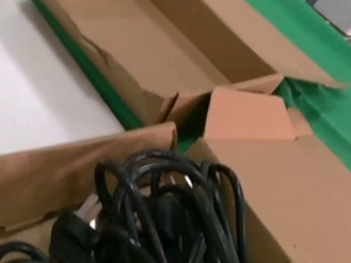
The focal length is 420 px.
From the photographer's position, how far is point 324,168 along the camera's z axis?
0.47 meters

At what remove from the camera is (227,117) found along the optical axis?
396 mm

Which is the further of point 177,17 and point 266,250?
point 177,17

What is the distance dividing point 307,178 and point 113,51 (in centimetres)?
24.6

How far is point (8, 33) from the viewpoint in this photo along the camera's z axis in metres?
0.42

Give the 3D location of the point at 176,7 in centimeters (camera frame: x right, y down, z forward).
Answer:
(0.0, -16.5, 56.3)

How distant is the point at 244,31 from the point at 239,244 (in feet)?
1.36

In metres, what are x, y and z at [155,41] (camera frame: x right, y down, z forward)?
(-0.026, -0.111, 0.517)

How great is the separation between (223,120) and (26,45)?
21.0 cm

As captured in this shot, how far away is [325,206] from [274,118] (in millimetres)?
106

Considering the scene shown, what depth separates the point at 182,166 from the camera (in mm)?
276

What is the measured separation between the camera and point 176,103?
36.4cm

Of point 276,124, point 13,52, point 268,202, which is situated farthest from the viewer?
point 276,124

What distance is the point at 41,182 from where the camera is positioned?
266 millimetres

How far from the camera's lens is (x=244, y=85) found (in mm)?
426

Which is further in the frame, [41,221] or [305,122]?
[305,122]

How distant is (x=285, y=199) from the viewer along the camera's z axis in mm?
384
